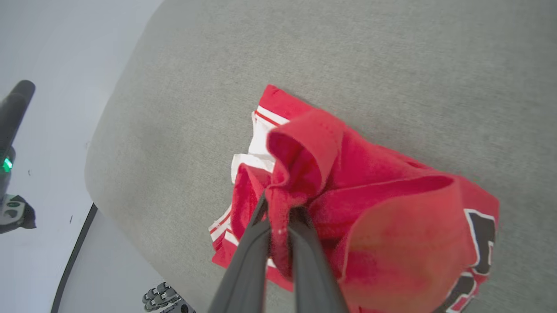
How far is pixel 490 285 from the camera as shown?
15.1cm

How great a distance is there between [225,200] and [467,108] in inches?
10.38

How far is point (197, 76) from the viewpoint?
337mm

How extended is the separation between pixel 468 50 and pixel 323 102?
0.15 m

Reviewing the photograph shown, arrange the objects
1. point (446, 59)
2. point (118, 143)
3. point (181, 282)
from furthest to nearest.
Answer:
point (118, 143), point (181, 282), point (446, 59)

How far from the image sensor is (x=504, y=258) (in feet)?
0.50

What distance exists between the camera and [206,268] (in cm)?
26.5

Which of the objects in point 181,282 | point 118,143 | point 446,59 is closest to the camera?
point 446,59

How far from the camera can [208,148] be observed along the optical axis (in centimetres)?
28.9

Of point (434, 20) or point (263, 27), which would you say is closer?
point (434, 20)

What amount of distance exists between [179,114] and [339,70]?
24.2 cm

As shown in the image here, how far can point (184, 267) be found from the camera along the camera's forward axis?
286 mm

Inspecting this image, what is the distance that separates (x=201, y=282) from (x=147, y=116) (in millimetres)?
282

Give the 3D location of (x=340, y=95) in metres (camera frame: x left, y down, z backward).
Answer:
(-0.068, -0.066, -0.234)

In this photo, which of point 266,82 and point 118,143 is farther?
point 118,143

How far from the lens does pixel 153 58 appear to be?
41.5 cm

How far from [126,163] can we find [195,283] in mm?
241

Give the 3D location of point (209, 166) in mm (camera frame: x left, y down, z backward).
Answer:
(90, 13, -281)

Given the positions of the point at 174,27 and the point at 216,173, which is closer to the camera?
the point at 216,173

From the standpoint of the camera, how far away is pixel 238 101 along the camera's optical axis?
0.29m

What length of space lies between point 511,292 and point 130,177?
0.48m

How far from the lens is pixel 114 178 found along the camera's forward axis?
15.13 inches

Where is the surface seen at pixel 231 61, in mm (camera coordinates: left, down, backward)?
(68, -140, -315)
